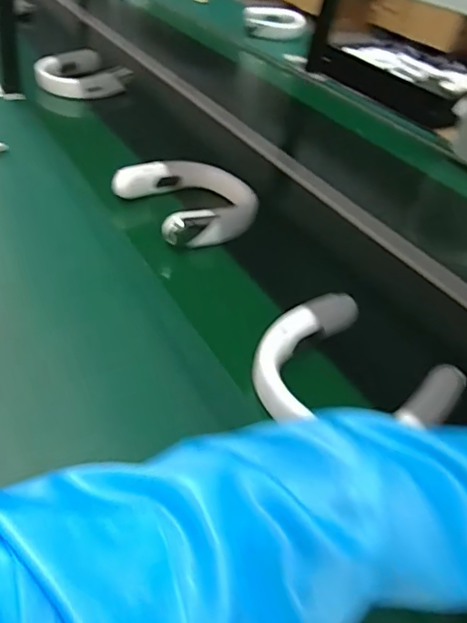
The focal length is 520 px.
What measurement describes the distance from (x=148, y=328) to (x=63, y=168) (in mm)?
432

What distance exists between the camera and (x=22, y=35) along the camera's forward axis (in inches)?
68.13

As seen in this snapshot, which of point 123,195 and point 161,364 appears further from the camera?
point 123,195

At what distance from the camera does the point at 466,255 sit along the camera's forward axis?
1.386m

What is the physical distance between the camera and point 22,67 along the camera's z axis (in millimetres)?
1791

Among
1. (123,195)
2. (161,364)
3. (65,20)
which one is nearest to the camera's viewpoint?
(161,364)

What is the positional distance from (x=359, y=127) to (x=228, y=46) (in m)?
0.784

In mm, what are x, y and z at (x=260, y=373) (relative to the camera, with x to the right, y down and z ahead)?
(23, 65, 582)

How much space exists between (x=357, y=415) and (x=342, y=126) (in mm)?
1332

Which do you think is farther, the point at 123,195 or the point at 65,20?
the point at 65,20

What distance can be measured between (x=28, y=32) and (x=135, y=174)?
1.328 m

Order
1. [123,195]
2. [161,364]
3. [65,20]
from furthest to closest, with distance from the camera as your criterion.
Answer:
1. [65,20]
2. [123,195]
3. [161,364]

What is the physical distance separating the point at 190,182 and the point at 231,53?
129.9 centimetres

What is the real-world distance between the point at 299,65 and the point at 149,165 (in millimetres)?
987

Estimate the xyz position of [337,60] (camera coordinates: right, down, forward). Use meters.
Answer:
(0.286, -0.742, 1.538)

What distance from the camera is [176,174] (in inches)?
35.73

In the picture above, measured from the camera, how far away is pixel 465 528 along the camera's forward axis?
317 mm

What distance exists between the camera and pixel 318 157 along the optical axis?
5.294ft

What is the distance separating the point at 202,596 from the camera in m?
0.239

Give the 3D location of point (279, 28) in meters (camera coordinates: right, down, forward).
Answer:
(0.146, -1.033, 1.864)

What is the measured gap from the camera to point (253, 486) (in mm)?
272

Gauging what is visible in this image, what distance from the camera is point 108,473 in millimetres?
274

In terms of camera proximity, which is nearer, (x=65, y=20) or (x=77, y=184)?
(x=77, y=184)
